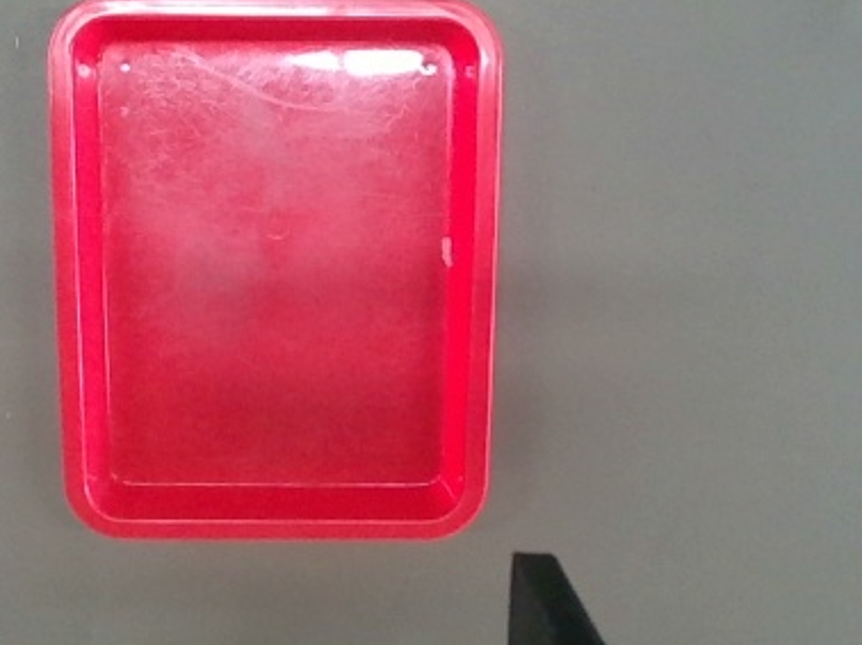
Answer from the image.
For the fingertips to be even with the red tray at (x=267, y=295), the arm must advance 39.9 cm.
